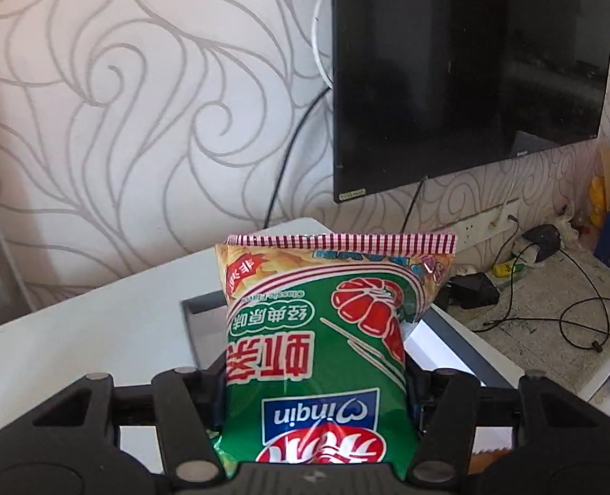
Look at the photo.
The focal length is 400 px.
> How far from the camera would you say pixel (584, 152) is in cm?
108.4
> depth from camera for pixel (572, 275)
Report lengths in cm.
94.9
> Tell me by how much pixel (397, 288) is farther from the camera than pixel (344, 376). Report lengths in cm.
2.8
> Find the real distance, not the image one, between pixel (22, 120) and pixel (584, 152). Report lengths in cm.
146.6
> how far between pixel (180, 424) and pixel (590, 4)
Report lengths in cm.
111.2
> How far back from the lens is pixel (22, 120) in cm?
36.6
